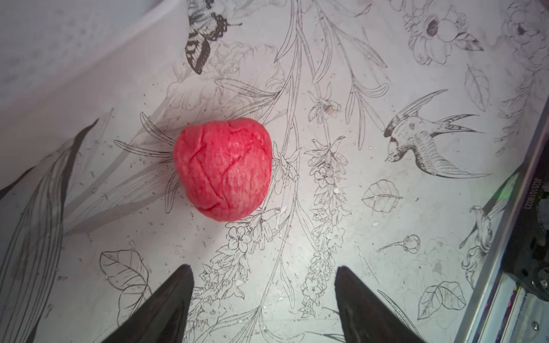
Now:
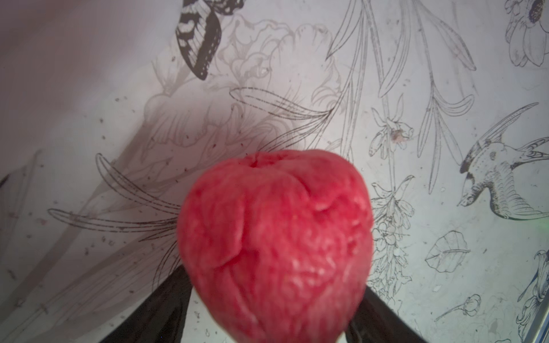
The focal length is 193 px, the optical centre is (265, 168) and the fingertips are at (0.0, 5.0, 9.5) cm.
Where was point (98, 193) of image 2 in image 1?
[139, 133]
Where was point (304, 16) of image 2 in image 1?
[259, 39]
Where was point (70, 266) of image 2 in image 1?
[121, 173]
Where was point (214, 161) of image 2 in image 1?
[205, 119]
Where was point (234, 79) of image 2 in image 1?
[217, 74]
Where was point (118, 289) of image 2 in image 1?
[146, 190]
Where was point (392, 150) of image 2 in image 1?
[325, 118]
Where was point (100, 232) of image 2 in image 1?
[139, 155]
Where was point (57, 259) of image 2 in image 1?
[115, 168]
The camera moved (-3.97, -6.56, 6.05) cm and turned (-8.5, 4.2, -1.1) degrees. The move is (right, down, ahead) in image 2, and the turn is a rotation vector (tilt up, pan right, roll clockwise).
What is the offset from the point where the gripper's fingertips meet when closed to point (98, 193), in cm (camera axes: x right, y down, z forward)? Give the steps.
Same point in image 1: (139, 133)
Lens distortion: small
With the camera's turn undone = (139, 133) rotated by (8.5, -4.2, 1.1) degrees = (113, 97)
Shift in y = 97 - 193 = -96 px
Pixels from centre = 97 - 168 = -71 px
Depth = (focal length × move down - pixels from centre × move ahead) / shift = (193 × (-6.56) - (-71) × 6.05) / (-96) = (-1266.08 - (-429.55)) / (-96) = -836.53 / (-96) = 8.7 cm
Right of the camera = (x - centre x) × depth / focal length = (98 - 265) × 8.7 / 193 = -7.5 cm
Down from the camera = (y - centre y) × depth / focal length = (193 - 168) × 8.7 / 193 = 1.1 cm
From the fingertips = (right, down, depth) - fingertips = (-7.5, 1.1, 8.7) - (0.0, 5.0, 9.5) = (-7.5, -3.9, -0.8) cm
If I closed now, would that point be between the fingertips? no
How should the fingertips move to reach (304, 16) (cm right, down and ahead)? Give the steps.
Same point in image 1: (259, 39)
Lens distortion: small
With the camera's turn undone = (259, 39) rotated by (8.5, -4.2, 1.1) degrees = (246, -8)
Shift in x = 246 - 304 = -58 px
Pixels from centre = 246 - 265 = -19 px
Depth = (focal length × move right - pixels from centre × move ahead) / shift = (193 × (-3.97) - (-19) × 6.05) / (-58) = (-766.21 - (-114.95)) / (-58) = -651.26 / (-58) = 11.2 cm
Right of the camera ≈ 2.3 cm
Down from the camera ≈ -8.3 cm
From the fingertips = (right, down, depth) - fingertips = (2.3, -8.3, 11.2) - (0.0, 5.0, 9.5) = (2.3, -13.3, 1.7) cm
If I closed now, would that point be between the fingertips? no
